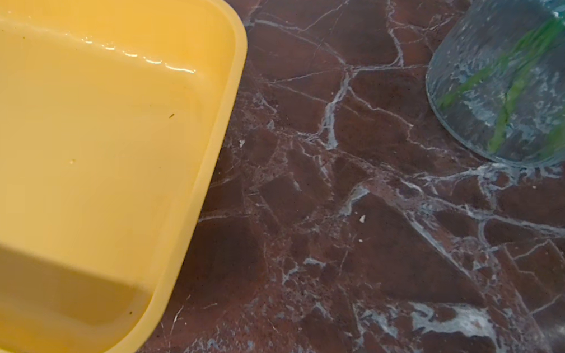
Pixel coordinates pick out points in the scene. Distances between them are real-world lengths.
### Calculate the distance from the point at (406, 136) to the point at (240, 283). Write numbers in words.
eighteen centimetres

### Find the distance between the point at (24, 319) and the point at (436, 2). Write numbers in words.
forty-four centimetres

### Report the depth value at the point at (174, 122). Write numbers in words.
twenty-nine centimetres

